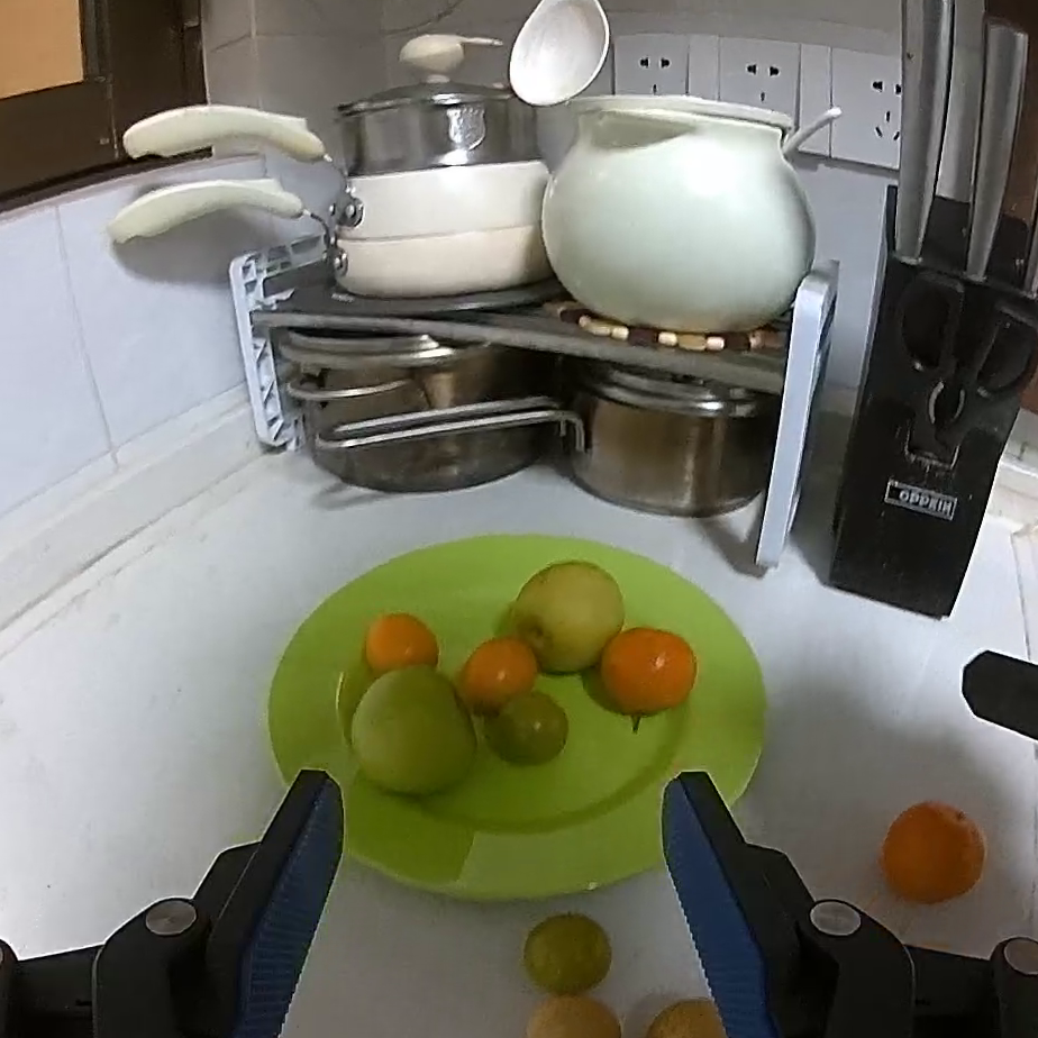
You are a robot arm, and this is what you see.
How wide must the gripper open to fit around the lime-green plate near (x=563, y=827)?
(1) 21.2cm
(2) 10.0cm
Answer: 1
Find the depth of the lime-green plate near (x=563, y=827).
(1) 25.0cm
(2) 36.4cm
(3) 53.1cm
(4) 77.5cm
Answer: 1
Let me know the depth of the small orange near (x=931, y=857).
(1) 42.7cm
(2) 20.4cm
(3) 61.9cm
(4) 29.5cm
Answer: 2
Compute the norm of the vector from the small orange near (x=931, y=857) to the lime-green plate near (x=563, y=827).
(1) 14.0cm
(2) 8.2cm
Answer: 1
